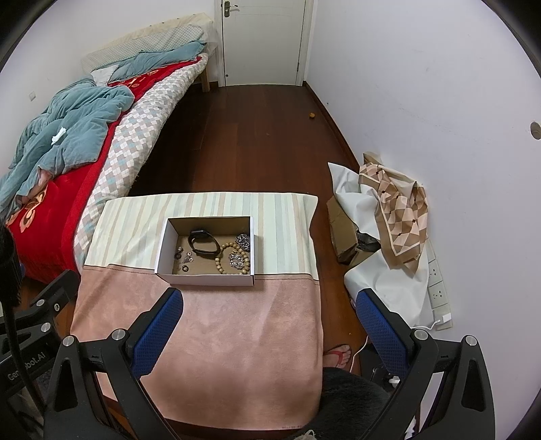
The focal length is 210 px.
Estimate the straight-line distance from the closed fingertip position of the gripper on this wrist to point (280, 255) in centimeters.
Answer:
31.2

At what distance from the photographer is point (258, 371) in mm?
318

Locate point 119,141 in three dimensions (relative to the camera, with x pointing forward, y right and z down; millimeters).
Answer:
(593, -571, -337)

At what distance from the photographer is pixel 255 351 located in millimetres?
338

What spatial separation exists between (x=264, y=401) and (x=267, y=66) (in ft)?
8.225

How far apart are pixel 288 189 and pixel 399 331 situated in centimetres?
109.6

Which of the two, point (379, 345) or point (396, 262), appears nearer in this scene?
point (379, 345)

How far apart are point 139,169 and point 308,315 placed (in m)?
0.709

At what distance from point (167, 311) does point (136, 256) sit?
419 mm

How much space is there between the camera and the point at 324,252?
94.2 centimetres

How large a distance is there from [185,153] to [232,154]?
319 millimetres

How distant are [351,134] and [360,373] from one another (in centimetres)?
133.0

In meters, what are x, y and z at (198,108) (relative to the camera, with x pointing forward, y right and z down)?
(1.592, -0.637, -1.112)

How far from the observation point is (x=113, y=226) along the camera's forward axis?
1.482 ft

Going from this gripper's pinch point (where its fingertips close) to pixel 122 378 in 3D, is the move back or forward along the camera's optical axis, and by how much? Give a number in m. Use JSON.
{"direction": "back", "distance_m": 0.088}

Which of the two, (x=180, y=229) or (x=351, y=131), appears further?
(x=351, y=131)

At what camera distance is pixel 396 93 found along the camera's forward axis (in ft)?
2.143

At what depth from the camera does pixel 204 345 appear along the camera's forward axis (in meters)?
0.337

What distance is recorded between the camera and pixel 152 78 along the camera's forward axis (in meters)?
0.965

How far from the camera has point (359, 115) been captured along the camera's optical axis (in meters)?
1.029

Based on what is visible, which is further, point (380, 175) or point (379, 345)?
point (380, 175)

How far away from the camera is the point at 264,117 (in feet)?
4.967

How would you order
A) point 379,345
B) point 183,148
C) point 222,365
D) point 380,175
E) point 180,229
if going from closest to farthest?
point 379,345 < point 222,365 < point 180,229 < point 380,175 < point 183,148

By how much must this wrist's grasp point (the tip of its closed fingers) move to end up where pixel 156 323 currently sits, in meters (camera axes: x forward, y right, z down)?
(-0.054, -0.050, 0.004)

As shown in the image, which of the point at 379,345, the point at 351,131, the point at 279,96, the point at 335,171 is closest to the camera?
the point at 379,345

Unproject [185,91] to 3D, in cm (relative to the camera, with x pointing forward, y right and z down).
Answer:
(103.8, -53.3, -88.7)

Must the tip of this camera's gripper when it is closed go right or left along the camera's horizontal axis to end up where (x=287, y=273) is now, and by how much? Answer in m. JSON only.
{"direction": "right", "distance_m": 0.036}
